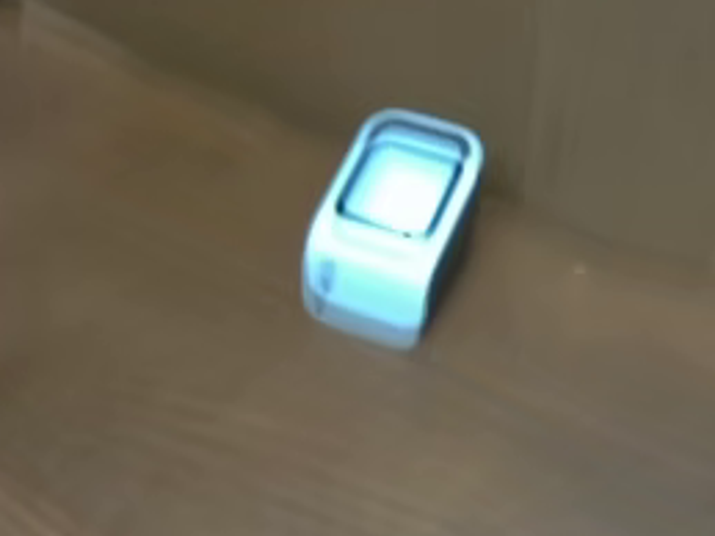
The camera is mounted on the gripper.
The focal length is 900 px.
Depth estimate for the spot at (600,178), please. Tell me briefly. Around 24.8 inches.
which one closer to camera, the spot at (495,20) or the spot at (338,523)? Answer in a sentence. Pretty sure it's the spot at (338,523).
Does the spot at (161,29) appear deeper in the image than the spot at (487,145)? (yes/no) Yes.
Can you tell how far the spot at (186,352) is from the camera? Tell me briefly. About 24.0 inches from the camera.
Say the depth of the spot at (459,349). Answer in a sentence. Its depth is about 23.4 inches.
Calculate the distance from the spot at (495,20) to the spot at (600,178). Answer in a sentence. I get 5.2 inches.
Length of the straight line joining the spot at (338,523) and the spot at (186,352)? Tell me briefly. ~6.7 inches
